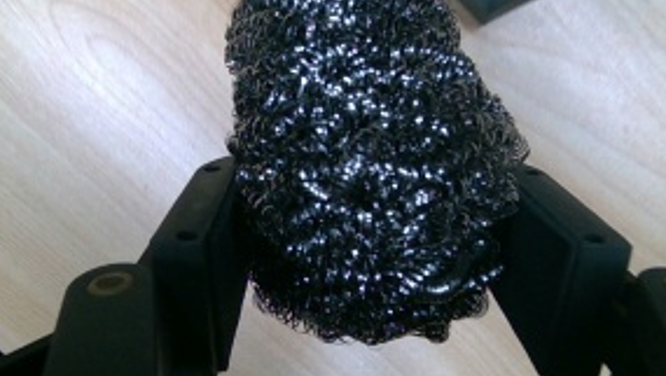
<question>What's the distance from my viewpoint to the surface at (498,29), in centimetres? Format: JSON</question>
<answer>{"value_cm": 20.1}</answer>
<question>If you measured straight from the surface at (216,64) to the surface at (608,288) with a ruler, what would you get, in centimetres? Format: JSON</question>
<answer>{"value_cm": 17.2}</answer>
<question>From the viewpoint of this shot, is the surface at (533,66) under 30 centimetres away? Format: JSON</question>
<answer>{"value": true}</answer>
